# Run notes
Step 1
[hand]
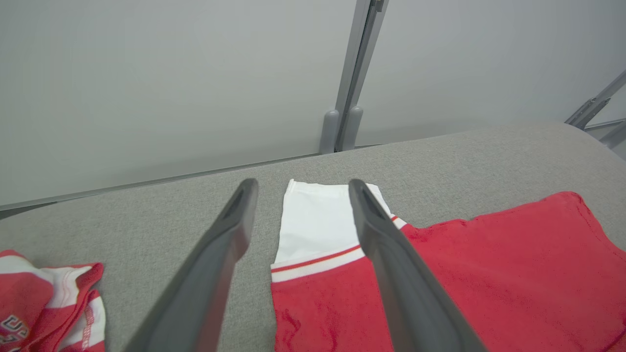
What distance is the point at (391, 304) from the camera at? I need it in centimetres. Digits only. 6.5
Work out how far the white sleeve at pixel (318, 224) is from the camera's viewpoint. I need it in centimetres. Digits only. 27.3
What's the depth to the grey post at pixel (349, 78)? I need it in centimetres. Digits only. 55.0
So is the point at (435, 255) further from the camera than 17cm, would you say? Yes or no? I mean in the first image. Yes
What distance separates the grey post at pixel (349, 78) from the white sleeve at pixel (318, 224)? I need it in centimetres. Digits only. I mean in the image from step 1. 39.8
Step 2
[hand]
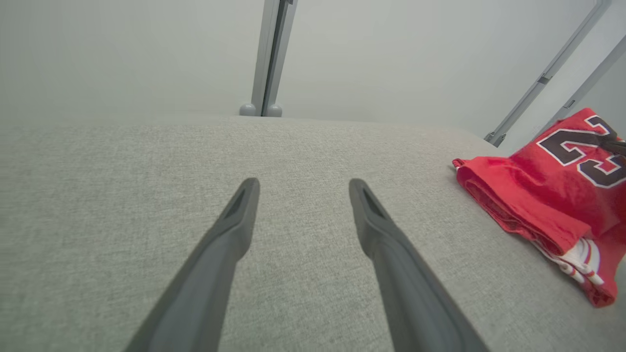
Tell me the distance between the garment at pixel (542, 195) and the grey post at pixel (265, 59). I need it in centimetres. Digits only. 53.7
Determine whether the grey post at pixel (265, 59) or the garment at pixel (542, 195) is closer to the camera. garment
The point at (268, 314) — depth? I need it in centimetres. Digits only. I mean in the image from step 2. 13.0
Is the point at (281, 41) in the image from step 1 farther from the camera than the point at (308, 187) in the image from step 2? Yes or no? Yes
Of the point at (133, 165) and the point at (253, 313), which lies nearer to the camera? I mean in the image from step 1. point at (253, 313)
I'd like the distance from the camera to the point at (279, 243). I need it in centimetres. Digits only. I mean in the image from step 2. 16.5
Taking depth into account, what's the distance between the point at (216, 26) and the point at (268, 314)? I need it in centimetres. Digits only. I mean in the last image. 51.0
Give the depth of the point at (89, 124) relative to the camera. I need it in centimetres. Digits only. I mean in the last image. 22.4
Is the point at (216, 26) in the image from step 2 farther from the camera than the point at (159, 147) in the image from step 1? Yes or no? No
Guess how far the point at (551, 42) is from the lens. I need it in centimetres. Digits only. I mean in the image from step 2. 80.7
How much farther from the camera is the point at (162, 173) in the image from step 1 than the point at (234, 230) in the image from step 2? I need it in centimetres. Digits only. 55.6
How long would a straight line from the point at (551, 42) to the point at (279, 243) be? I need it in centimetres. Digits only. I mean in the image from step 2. 121.4
